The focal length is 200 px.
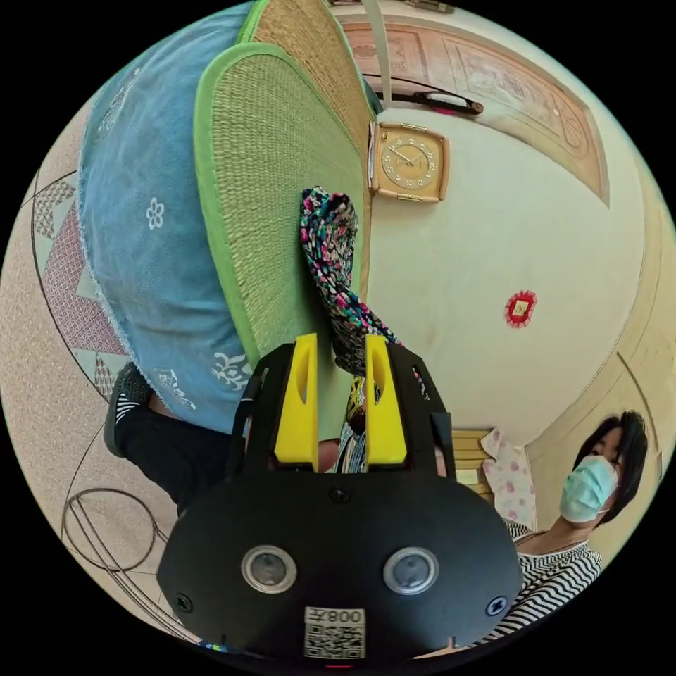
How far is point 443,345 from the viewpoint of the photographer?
1.529 meters

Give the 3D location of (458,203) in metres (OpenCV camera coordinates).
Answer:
(0.729, -0.890, 0.930)

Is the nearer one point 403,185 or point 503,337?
point 403,185

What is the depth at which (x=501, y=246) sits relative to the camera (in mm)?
991

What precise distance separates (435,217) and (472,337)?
3.175 ft

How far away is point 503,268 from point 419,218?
711mm

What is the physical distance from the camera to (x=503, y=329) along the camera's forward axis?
51.73 inches

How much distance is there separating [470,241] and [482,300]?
0.445m

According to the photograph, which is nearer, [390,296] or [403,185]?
[403,185]

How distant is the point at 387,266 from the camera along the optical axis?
1284 millimetres

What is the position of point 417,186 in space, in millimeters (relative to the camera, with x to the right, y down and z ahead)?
(445, -930, 893)

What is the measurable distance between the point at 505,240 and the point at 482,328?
2.301 feet

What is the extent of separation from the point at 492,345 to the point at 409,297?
87.0cm

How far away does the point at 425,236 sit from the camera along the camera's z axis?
1107mm

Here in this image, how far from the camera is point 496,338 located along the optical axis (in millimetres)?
1370

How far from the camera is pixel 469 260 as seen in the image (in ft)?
3.669

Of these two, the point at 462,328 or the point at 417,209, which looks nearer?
the point at 417,209

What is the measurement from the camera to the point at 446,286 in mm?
1260

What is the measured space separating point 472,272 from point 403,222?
0.596 meters

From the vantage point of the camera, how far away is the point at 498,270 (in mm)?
1087

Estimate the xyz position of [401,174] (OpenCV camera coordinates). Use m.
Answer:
(0.339, -0.983, 0.862)
